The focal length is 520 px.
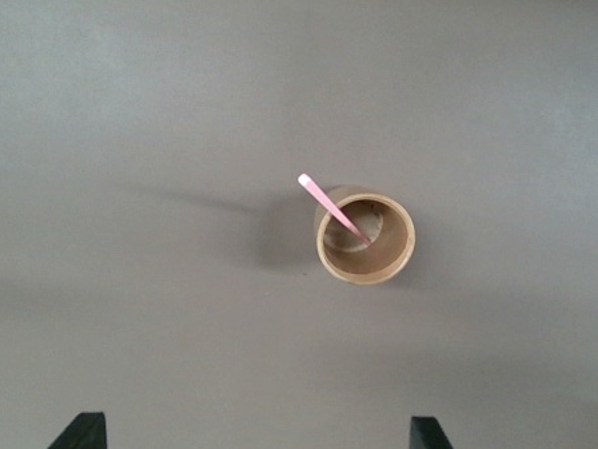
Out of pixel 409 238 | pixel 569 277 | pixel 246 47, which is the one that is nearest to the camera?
pixel 409 238

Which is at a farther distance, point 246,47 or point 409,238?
point 246,47

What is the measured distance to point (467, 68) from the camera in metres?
0.540

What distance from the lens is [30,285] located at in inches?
22.55

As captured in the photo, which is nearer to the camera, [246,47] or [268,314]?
[246,47]

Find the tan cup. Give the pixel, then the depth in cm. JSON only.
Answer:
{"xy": [367, 241], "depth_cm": 54.8}

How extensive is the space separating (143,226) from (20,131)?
16.3 centimetres

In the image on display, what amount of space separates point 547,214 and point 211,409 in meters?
0.438

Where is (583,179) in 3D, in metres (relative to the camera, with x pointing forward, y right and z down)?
(0.557, 0.307, -0.048)

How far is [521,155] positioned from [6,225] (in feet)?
1.852

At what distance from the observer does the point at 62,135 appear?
0.549 metres

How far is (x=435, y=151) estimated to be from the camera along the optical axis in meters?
0.553

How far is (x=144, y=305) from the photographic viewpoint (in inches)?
22.68

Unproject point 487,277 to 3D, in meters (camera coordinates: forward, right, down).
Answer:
(0.572, 0.210, 0.059)

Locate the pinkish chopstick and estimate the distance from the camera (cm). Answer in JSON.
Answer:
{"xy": [331, 207], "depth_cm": 42.8}

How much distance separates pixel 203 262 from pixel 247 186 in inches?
3.84

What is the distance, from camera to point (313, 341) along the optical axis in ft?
1.912

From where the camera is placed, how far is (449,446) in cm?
12.8

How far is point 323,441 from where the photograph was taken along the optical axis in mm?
601
